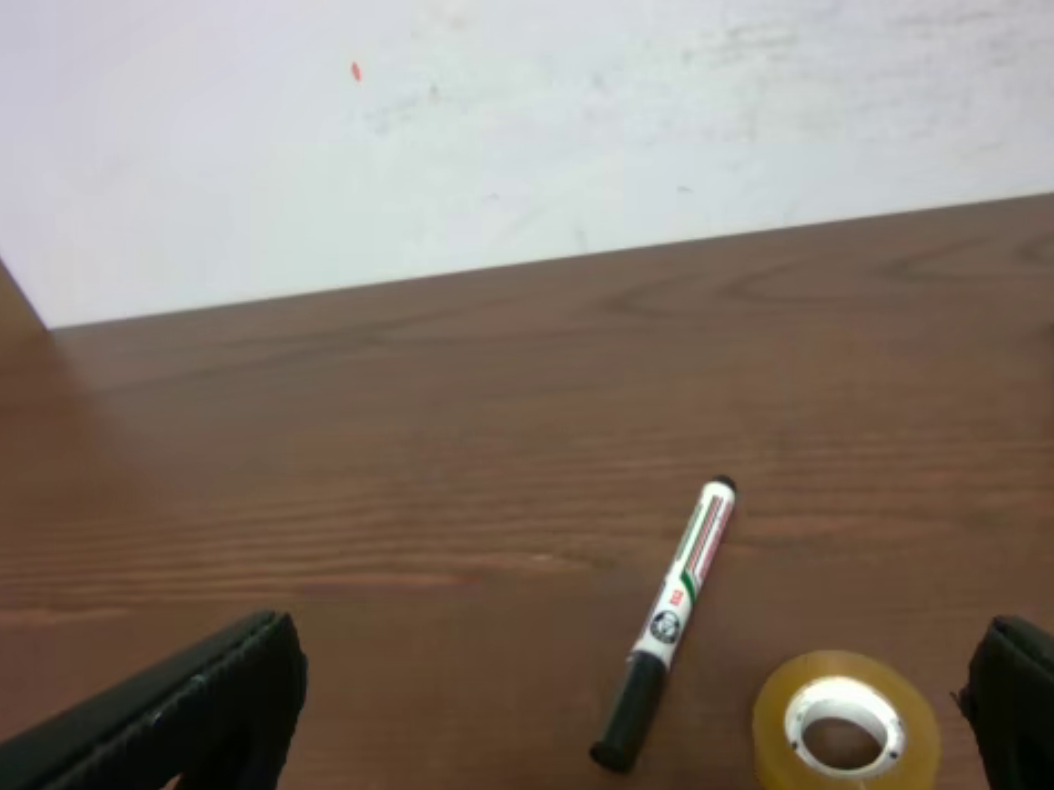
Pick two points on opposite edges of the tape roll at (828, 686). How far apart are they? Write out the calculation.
Actual size ≈ 5.5 cm
Edge pixels: (753, 724), (935, 724)
Size in pixels = 935 - 753 = 182 px
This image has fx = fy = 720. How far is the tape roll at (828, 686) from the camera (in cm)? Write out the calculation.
Distance = focal length · actual size / size in pixels = 720 · 5.5 / 182 = 21.8 cm
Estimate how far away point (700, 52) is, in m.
0.519
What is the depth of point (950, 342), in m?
0.423
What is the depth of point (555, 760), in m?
0.246
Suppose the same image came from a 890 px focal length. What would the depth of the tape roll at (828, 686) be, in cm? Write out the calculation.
Distance = focal length · actual size / size in pixels = 890 · 5.5 / 182 = 26.9 cm
